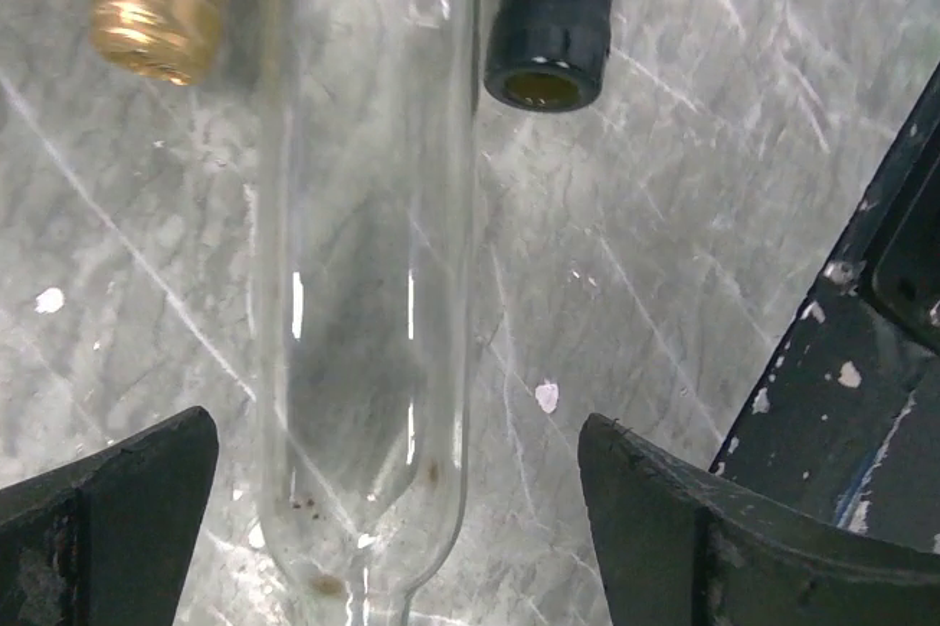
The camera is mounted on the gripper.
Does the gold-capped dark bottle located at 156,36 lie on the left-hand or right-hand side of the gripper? Left.
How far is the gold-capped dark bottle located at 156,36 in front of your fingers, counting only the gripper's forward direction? About 2.5 inches.
